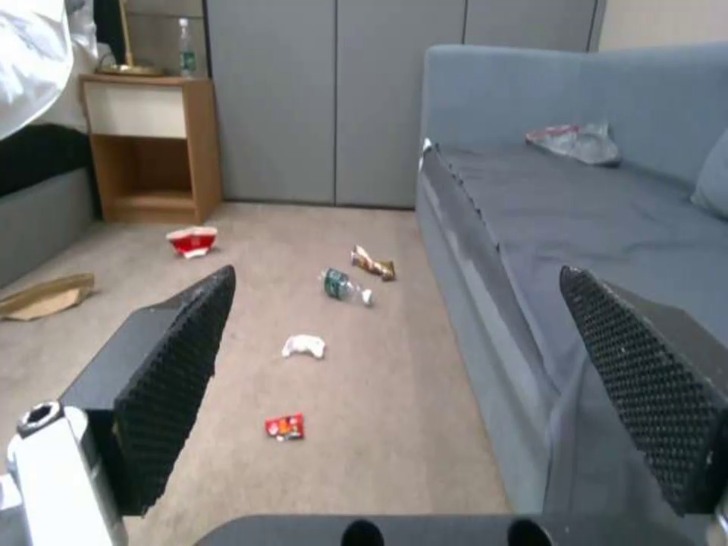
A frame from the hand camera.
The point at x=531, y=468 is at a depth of 476 mm.
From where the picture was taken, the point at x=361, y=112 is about 1736 mm away.
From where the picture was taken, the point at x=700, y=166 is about 993 mm away.
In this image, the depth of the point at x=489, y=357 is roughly 648 mm.
